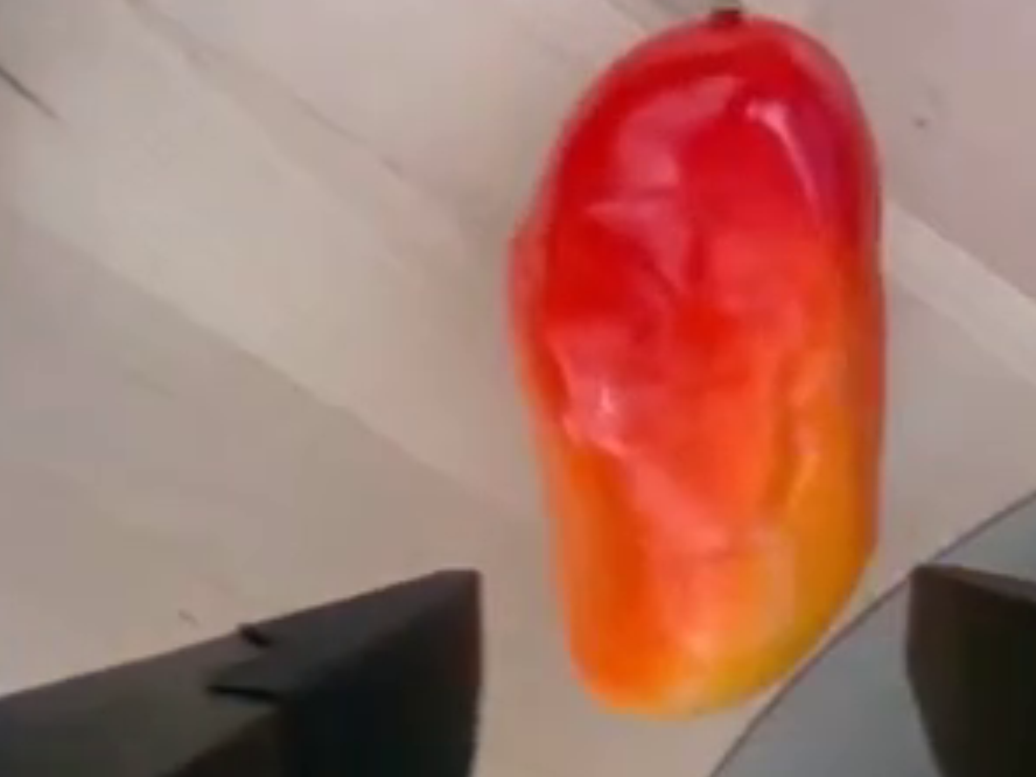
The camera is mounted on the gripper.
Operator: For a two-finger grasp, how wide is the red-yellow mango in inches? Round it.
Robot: approximately 2 inches
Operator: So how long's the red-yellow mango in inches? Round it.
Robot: approximately 5 inches
